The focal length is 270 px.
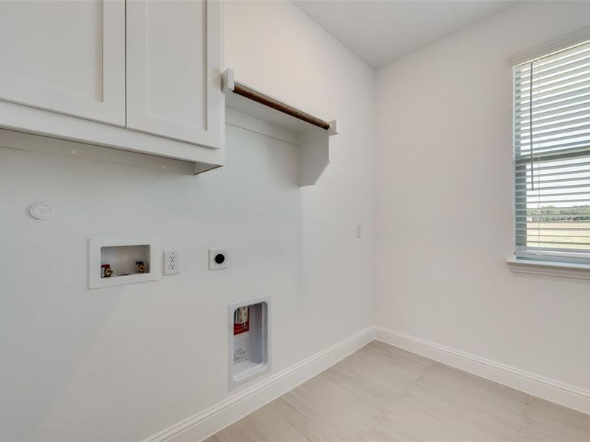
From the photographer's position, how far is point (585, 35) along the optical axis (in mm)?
1484

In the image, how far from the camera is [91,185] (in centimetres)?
103

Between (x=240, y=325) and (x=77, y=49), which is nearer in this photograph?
(x=77, y=49)

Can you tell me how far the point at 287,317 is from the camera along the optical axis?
1716 millimetres

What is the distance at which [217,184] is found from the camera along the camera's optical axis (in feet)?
4.54

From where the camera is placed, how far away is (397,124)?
2.30 metres

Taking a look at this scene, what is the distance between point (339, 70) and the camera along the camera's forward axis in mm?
2088

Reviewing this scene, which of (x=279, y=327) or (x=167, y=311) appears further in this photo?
(x=279, y=327)

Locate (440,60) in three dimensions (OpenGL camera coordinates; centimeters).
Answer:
(114, 125, -205)

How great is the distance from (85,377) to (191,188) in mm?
847

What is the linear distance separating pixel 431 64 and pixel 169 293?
96.6 inches

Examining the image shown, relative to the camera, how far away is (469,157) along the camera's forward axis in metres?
1.91

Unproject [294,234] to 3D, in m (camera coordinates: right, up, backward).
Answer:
(0.00, -0.09, -1.76)

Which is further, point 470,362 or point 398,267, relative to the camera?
point 398,267

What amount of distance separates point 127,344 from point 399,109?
2476mm

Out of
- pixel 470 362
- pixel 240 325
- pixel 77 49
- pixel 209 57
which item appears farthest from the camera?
pixel 470 362

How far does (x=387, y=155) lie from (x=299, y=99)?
1019 millimetres

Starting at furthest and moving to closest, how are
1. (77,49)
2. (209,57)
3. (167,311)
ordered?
(167,311) > (209,57) > (77,49)

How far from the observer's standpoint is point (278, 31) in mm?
1651

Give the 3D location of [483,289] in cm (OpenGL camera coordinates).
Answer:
(134, -48, -186)

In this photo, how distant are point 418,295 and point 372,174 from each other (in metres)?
1.11

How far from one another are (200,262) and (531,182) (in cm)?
208

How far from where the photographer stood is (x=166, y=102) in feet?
3.06
